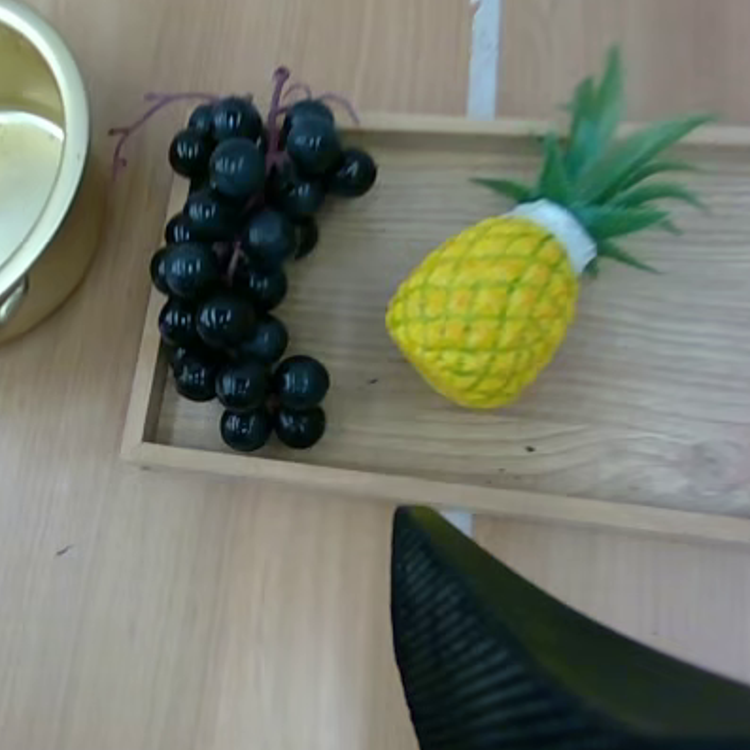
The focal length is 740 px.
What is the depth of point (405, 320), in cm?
25.6
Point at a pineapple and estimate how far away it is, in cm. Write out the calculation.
Location: (480, 314)
Opposite edges: (415, 368), (674, 119)
Size in pixels = √((674 − 415)² + (368 − 119)²) = 359 px
Real size ≈ 12.8 cm
Depth = focal length × real size ÷ size in pixels = 740 × 12.8 ÷ 359 = 26.4 cm
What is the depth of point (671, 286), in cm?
28.9
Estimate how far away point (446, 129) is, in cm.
31.4
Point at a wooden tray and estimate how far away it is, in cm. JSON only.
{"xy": [690, 409], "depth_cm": 27.5}
